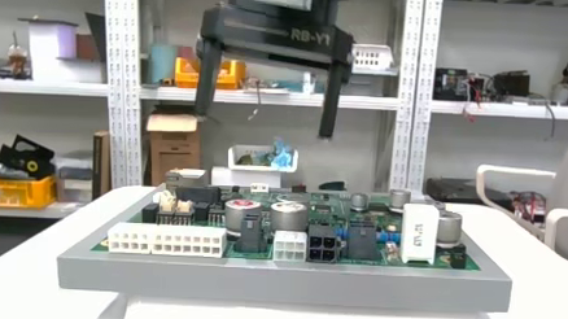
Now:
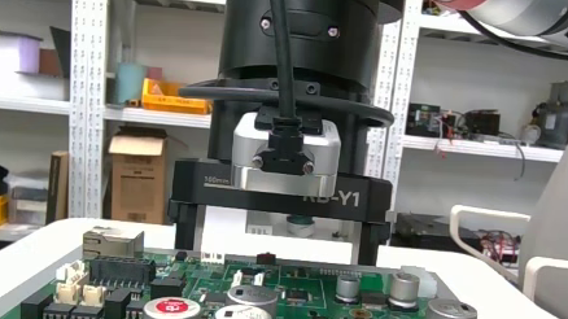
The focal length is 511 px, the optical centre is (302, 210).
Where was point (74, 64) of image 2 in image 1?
[110, 47]
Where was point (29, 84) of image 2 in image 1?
[68, 69]
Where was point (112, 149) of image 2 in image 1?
[149, 127]
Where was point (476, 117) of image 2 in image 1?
[505, 79]
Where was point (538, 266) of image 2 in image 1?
[558, 217]
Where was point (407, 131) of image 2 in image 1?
[435, 96]
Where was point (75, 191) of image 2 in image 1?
[118, 169]
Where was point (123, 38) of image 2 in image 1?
[154, 19]
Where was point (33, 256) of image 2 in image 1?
[100, 217]
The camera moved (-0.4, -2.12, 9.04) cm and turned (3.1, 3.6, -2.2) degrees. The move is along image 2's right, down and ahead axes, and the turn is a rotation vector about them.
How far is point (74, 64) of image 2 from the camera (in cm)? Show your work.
In image 1: (110, 47)
Lens distortion: small
Corrected for the turn = (110, 47) rotated by (-3.1, -3.6, 2.2) degrees = (82, 65)
Shift in x = 82 - 74 = 8 px, too small to triangulate
Estimated depth ≈ 227.9 cm
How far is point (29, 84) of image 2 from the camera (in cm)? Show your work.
In image 1: (68, 69)
Lens distortion: small
Corrected for the turn = (68, 69) rotated by (-3.1, -3.6, 2.2) degrees = (37, 85)
Shift in x = 37 - 29 = 8 px, too small to triangulate
Estimated depth ≈ 238.2 cm
